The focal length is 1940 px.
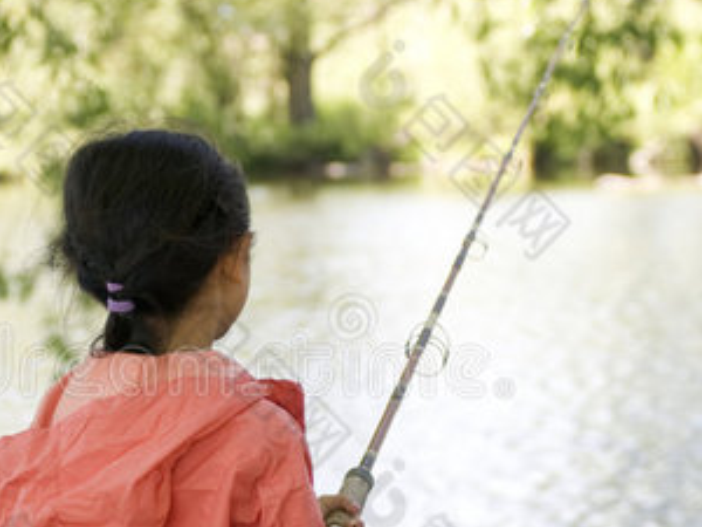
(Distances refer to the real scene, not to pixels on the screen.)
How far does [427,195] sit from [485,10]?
23384 mm

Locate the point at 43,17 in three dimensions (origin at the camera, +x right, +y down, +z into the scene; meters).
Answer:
(-1.07, -0.85, 6.71)

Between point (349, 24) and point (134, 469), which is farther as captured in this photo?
point (349, 24)

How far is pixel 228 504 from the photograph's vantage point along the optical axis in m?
2.11

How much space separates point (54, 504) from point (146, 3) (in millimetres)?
8235

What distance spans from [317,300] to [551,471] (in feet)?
23.3

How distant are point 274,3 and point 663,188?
8.48m

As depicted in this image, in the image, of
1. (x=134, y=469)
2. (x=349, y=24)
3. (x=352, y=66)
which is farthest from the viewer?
(x=352, y=66)

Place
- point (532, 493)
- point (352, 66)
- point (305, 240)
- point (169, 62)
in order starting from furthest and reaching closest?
point (352, 66) > point (305, 240) > point (169, 62) > point (532, 493)

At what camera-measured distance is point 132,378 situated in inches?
86.2

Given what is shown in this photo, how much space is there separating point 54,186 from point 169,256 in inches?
165

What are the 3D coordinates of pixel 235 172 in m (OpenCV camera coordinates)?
(-0.14, -0.11, 2.30)

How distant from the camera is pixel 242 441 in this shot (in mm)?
2125

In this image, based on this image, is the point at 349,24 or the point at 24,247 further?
the point at 349,24

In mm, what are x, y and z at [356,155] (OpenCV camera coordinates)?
(107, -2058, 37283)

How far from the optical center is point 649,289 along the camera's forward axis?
56.9ft

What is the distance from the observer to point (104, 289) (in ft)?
7.46

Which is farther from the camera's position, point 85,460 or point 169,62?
point 169,62

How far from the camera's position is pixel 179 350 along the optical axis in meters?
2.24

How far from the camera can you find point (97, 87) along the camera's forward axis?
719 centimetres

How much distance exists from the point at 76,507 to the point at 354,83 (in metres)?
31.7

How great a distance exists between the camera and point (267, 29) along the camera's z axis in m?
27.5

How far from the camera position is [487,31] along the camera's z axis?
6.74 metres
